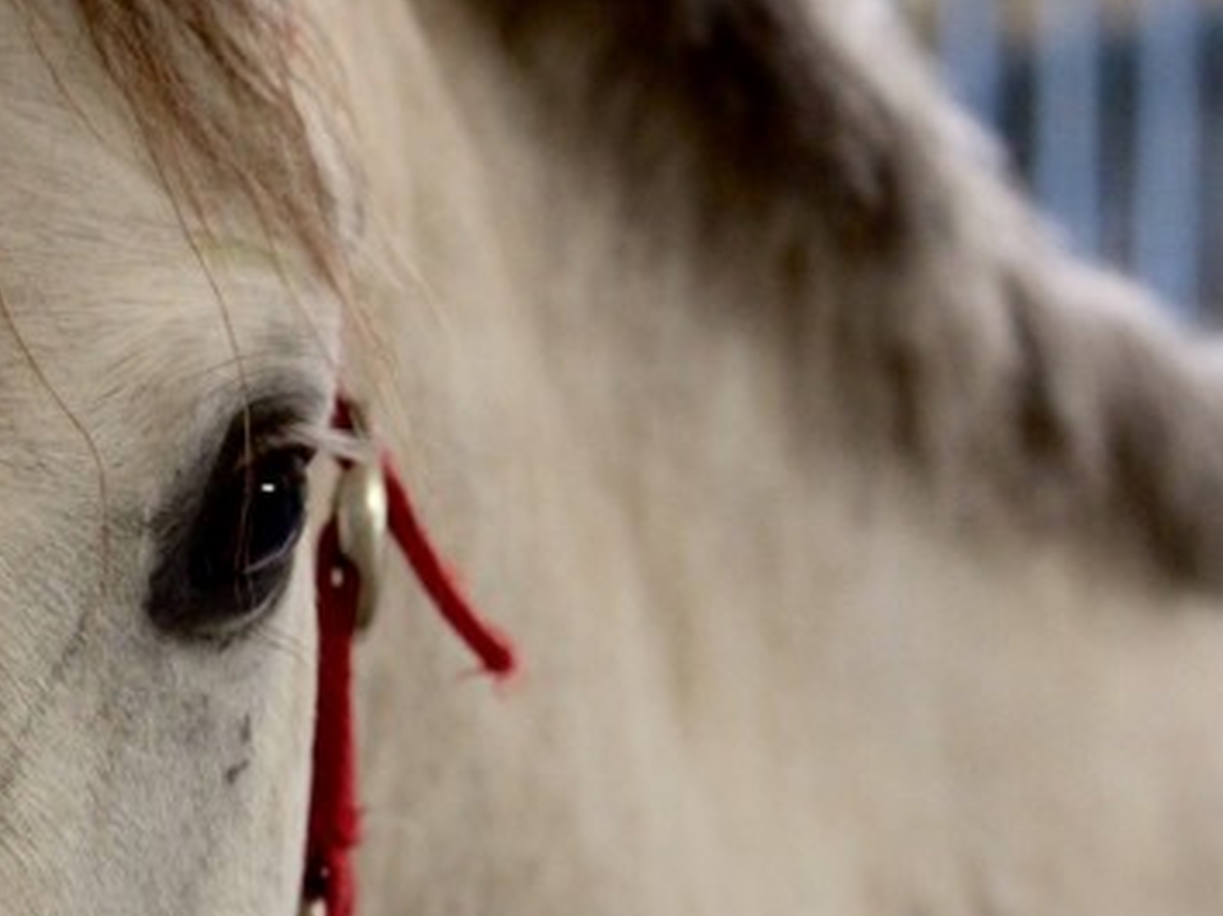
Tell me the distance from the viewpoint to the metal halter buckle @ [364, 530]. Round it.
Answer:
roughly 102 cm
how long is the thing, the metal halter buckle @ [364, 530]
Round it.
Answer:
roughly 5 cm
